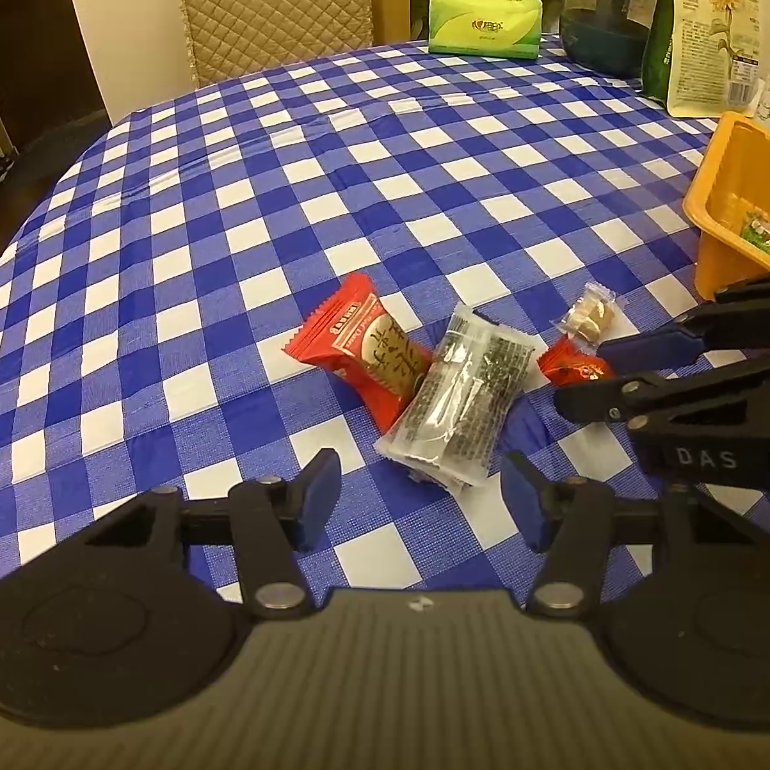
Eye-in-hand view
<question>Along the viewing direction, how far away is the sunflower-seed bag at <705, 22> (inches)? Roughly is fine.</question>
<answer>I'd say 15 inches.</answer>
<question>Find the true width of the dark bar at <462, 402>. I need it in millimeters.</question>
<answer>Just about 39 millimeters.</answer>
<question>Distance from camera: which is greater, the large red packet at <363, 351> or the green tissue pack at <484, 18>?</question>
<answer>The green tissue pack is the more distant one.</answer>
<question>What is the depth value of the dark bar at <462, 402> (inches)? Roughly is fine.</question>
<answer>Depth: 8 inches.</answer>
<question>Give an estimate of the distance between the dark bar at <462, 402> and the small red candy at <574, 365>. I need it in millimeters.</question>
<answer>~55 millimeters</answer>
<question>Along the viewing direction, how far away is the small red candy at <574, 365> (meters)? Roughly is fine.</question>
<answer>Approximately 0.21 meters.</answer>
